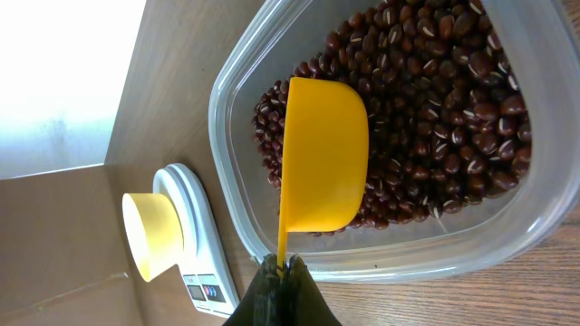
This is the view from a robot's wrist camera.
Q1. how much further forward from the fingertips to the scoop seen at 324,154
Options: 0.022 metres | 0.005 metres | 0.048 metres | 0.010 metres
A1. 0.022 metres

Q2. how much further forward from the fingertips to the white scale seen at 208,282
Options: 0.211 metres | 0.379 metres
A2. 0.211 metres

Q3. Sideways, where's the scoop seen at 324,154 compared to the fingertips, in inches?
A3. 0.5 inches to the right

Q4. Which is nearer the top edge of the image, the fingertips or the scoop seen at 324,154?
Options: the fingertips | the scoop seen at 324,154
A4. the scoop seen at 324,154

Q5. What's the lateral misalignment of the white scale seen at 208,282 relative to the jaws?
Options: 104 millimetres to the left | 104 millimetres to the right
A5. 104 millimetres to the left

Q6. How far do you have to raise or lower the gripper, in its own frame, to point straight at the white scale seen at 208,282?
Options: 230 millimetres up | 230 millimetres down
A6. 230 millimetres down

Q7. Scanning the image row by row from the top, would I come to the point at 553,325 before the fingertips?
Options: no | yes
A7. no

